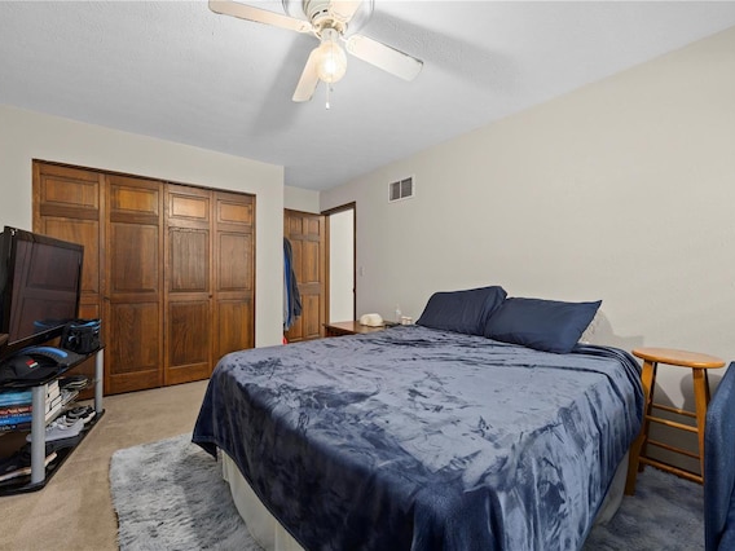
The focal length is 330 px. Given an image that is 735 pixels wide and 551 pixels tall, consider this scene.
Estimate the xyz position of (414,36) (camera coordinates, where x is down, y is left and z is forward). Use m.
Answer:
(-1.40, -0.27, 1.92)

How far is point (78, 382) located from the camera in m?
2.31

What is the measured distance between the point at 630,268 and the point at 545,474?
1.94 metres

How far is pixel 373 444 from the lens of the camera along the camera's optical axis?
911mm

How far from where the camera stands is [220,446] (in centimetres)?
166

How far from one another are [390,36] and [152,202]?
110 inches

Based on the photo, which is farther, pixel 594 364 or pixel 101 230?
pixel 101 230

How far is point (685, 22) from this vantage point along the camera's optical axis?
1.86 metres

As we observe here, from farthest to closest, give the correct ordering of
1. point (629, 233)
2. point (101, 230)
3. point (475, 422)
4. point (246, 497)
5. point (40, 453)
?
1. point (101, 230)
2. point (629, 233)
3. point (40, 453)
4. point (246, 497)
5. point (475, 422)

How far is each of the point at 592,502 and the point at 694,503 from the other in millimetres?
1141

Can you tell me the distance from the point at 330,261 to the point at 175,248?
2.98 meters

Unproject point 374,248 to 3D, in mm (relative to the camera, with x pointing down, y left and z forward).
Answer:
(-342, -81, 4212)

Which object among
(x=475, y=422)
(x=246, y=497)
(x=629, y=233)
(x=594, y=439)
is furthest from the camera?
(x=629, y=233)

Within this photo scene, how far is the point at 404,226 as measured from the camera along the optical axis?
382cm

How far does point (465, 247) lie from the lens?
3.21 meters

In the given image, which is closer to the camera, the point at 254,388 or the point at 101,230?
the point at 254,388

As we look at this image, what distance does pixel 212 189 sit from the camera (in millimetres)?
3649

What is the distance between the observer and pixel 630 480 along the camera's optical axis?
1797 mm

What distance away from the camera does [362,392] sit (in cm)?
128

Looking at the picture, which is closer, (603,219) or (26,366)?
(26,366)

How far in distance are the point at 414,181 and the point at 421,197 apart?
21cm

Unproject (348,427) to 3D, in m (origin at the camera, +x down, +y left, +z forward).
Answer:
(0.47, 0.06, 1.01)

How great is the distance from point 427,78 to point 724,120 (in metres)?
1.73
